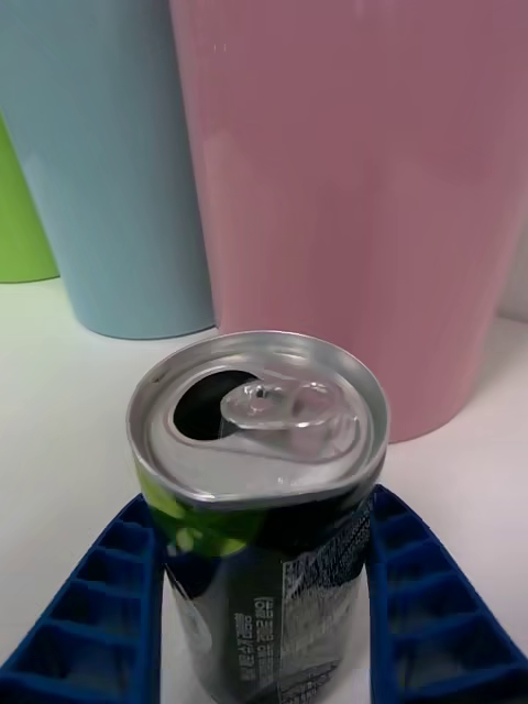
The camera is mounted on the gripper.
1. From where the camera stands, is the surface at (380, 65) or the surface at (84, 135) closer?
surface at (380, 65)
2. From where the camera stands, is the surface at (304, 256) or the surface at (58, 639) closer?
surface at (58, 639)
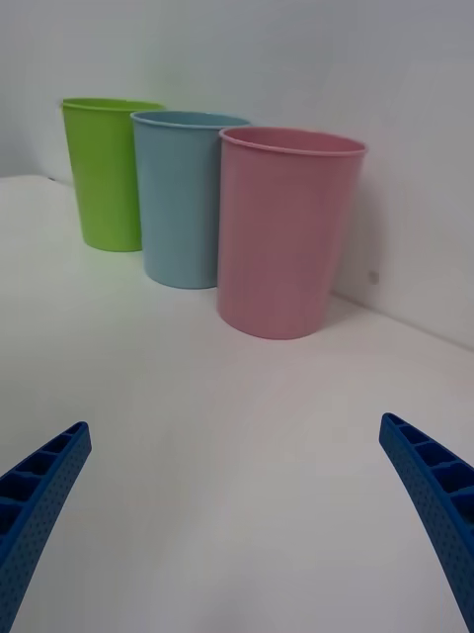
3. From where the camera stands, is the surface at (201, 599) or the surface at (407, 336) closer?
surface at (201, 599)
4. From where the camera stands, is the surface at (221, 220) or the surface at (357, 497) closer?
surface at (357, 497)
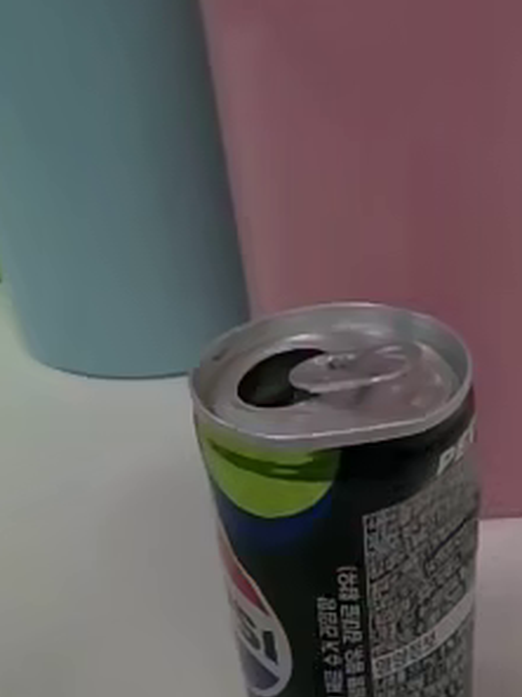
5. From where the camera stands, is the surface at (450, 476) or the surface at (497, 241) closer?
surface at (450, 476)
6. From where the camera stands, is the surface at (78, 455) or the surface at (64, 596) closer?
surface at (64, 596)
